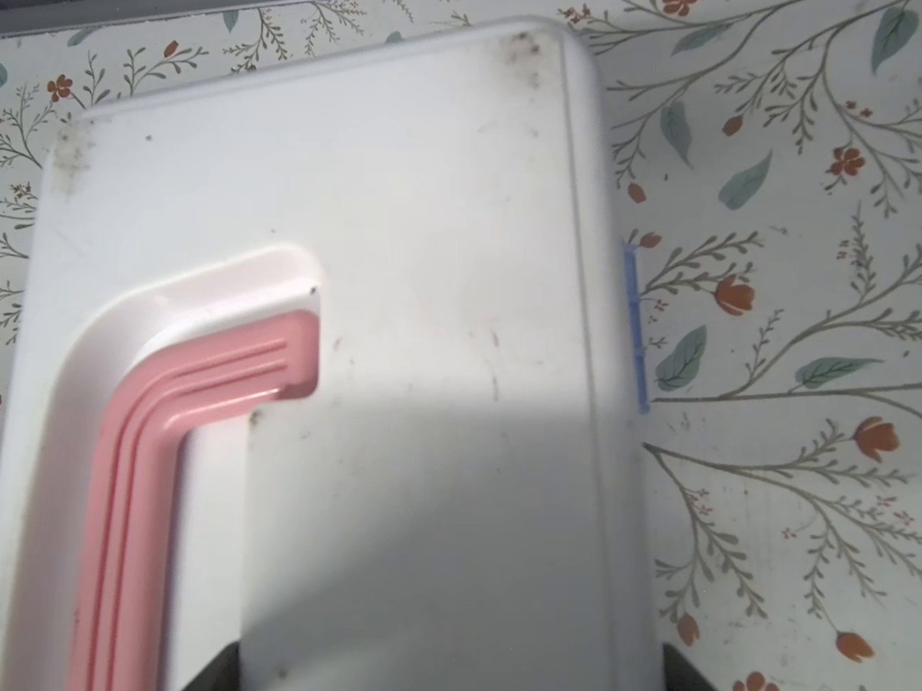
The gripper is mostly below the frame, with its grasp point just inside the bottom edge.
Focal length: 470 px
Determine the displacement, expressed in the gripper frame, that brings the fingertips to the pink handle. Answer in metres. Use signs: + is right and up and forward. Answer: (-0.052, 0.046, 0.031)
